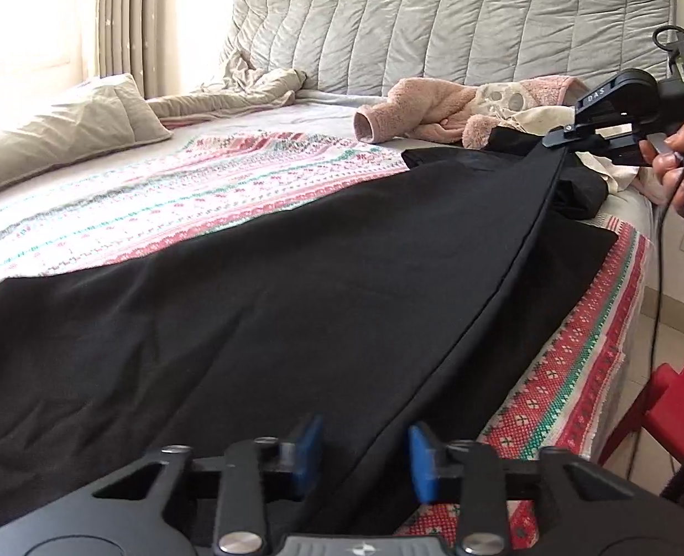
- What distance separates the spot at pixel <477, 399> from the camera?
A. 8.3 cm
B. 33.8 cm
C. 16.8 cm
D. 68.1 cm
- C.
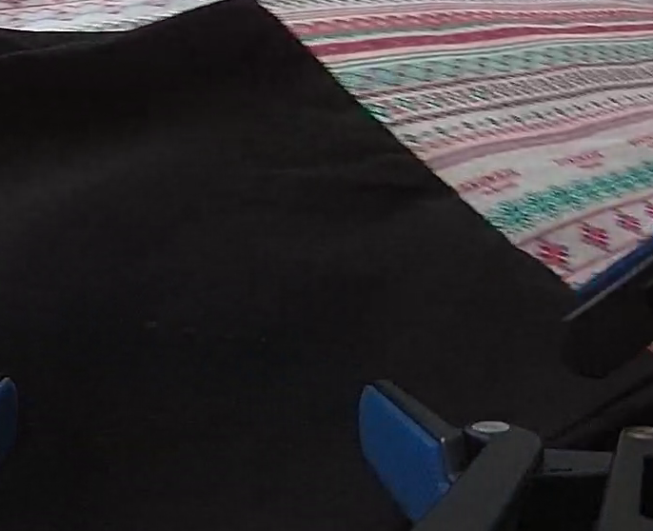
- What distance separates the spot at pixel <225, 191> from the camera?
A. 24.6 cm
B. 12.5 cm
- A.
